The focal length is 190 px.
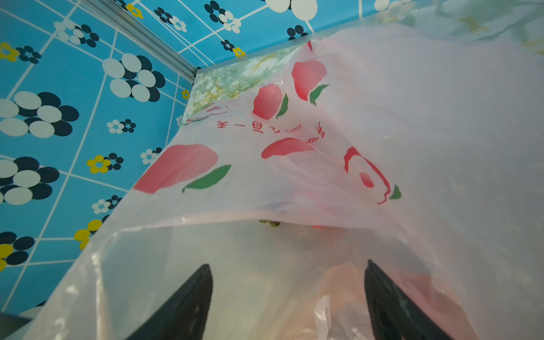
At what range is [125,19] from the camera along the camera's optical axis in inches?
19.92

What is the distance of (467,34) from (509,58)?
59 millimetres

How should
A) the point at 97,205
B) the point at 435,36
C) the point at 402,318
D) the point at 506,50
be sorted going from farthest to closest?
the point at 97,205
the point at 435,36
the point at 506,50
the point at 402,318

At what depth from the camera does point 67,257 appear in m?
0.470

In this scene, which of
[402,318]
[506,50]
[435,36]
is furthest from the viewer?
[435,36]

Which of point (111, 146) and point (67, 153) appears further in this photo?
point (111, 146)

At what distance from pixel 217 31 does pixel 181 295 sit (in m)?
0.585

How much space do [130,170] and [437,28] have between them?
77.4 cm

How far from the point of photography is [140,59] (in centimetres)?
56.1

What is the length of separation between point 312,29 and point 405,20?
0.625ft

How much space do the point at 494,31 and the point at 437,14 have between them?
0.078 meters

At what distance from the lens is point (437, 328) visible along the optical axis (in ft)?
0.187

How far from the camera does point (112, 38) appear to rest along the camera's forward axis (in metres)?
0.508

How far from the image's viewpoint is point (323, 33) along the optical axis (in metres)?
0.413

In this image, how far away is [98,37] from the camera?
485 millimetres

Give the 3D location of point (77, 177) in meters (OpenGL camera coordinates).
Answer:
(-0.526, -0.028, -0.475)

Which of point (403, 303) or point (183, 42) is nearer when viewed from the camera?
point (403, 303)

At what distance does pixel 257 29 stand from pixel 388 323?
549 millimetres

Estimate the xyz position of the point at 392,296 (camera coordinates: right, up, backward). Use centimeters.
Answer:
(3.8, -4.4, -6.8)

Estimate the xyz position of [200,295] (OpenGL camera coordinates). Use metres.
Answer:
(-0.037, -0.051, -0.079)

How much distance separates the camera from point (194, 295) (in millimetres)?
75

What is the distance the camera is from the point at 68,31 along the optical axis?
17.48 inches
